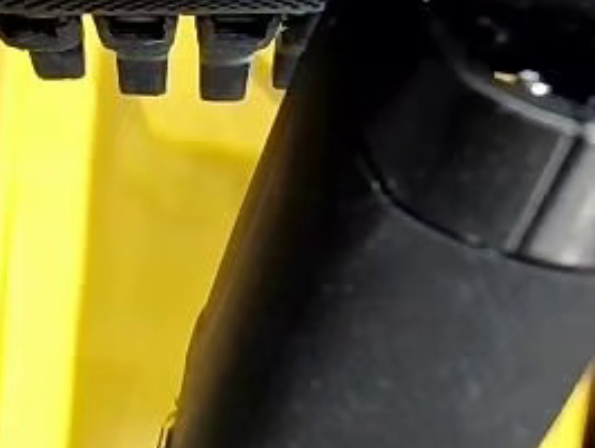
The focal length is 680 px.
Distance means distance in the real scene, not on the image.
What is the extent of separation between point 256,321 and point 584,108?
0.036 m

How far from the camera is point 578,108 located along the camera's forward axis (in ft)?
0.187

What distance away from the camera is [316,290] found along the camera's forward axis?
0.066 metres

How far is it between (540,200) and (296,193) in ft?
0.068

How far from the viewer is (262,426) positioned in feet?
0.239

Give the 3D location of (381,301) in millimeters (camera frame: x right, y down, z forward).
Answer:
(7, 7, 65)

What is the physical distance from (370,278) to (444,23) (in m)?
0.023

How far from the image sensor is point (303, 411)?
0.233 ft

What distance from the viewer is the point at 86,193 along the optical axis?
0.573m

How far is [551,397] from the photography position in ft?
0.231

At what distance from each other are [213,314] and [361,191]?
25 mm

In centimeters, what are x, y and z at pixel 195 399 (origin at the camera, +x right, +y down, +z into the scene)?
(-1.2, 2.0, 7.8)

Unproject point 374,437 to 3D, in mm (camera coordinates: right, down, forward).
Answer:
(7, 21, 72)

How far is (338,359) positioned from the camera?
2.67 inches

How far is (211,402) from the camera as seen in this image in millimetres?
76

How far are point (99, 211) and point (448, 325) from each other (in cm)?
55.9

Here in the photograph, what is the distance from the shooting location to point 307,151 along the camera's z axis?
0.064 meters
